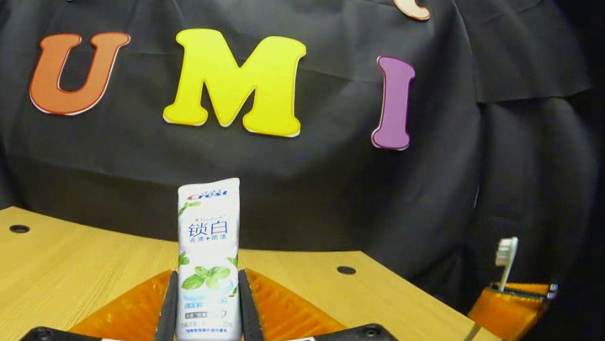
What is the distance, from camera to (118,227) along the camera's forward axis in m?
0.550

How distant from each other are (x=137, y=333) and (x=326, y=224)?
2.283ft

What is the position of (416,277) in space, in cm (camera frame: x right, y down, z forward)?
(42.4, 39.5, 79.9)

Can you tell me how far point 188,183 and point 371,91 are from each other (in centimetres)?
57.4

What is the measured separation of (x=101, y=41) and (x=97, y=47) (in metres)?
0.023

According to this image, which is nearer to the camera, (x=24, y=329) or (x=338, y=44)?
(x=24, y=329)

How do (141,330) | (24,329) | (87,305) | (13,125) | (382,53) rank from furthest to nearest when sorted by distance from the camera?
1. (382,53)
2. (13,125)
3. (87,305)
4. (24,329)
5. (141,330)

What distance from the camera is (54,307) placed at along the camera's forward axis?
20.7cm

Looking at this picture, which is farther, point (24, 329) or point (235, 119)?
point (235, 119)

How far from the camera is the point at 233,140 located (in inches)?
24.64

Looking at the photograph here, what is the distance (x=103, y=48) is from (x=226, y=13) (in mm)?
357

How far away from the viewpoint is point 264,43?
0.637 metres

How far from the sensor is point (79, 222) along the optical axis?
0.507 m

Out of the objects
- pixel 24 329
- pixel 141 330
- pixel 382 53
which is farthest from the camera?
pixel 382 53

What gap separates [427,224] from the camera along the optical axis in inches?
30.85

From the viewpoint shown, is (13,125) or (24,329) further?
(13,125)

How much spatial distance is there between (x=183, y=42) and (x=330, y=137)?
0.473 m

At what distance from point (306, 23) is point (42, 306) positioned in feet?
3.095

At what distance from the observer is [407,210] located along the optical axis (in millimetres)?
778

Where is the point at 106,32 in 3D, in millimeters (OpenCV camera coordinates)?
(-495, -444, 495)

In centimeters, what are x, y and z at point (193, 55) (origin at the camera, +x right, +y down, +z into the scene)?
(-25.4, -33.3, 58.1)

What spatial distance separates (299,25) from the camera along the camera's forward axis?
0.673 m

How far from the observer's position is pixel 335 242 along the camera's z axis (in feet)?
2.499
